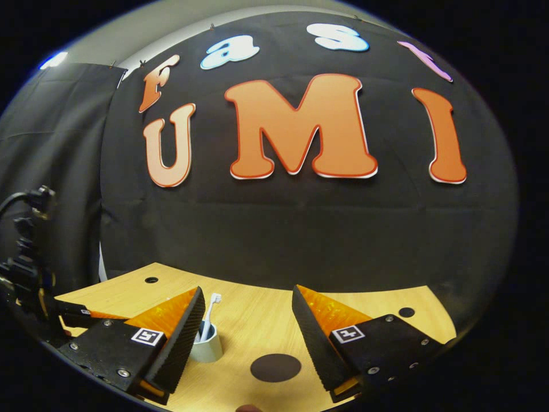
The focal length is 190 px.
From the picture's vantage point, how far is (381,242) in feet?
1.26

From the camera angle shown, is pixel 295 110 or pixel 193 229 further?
pixel 193 229

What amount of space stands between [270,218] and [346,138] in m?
0.28

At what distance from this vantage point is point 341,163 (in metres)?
0.37

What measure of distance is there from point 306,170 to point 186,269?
23.36 inches

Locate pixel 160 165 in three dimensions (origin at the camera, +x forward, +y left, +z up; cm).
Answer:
(54.9, 39.8, 17.2)

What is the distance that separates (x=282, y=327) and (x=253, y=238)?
0.28 m

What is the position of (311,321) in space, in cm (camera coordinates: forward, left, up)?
(9.0, -2.6, -7.9)

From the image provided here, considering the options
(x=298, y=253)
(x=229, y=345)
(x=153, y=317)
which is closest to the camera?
(x=153, y=317)

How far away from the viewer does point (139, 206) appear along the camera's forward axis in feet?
2.04

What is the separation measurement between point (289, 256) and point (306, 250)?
5.0 cm

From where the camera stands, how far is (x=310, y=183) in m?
0.41

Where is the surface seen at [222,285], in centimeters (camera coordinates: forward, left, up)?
(53.7, 16.5, -30.0)

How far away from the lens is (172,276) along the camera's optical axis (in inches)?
22.29

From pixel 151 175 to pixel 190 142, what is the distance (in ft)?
0.79

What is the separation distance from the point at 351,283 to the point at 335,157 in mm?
371

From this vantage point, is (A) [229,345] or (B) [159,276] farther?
(B) [159,276]

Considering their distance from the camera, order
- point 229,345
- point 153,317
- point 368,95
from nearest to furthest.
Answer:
point 153,317
point 229,345
point 368,95

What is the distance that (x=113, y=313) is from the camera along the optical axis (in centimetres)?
26.1

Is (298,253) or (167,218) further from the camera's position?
(167,218)

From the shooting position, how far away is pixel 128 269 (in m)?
0.64

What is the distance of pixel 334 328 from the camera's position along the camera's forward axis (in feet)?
0.26

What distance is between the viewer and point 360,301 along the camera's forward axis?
0.40 m
